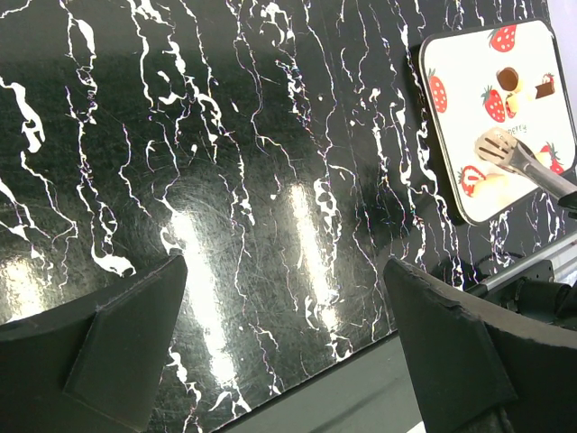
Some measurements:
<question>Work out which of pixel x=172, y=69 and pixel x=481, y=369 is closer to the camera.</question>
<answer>pixel x=481, y=369</answer>
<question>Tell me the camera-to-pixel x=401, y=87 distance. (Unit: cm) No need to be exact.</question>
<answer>45</answer>
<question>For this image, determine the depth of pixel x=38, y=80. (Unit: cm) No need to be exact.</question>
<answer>27</answer>
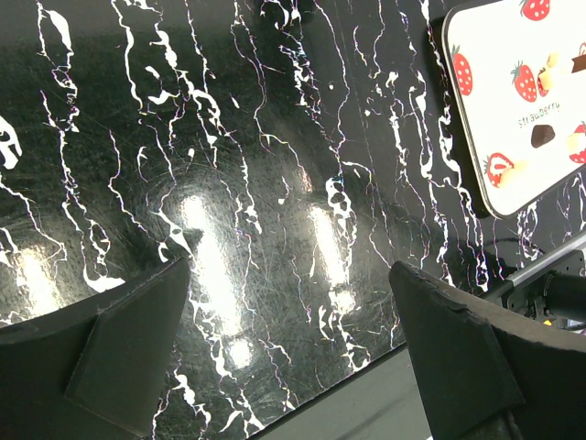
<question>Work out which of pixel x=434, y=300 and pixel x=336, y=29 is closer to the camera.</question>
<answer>pixel x=434, y=300</answer>
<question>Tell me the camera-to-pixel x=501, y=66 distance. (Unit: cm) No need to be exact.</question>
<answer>47</answer>
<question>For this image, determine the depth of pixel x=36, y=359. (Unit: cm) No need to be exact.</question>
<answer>6</answer>
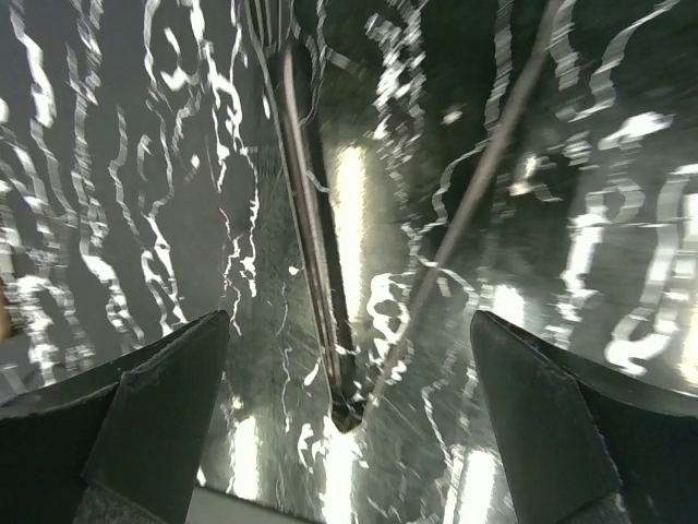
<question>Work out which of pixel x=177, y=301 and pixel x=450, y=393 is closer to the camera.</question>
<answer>pixel x=450, y=393</answer>
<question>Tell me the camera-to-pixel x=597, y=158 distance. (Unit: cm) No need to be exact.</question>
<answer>20</answer>
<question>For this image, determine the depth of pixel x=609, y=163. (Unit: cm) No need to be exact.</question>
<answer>20</answer>
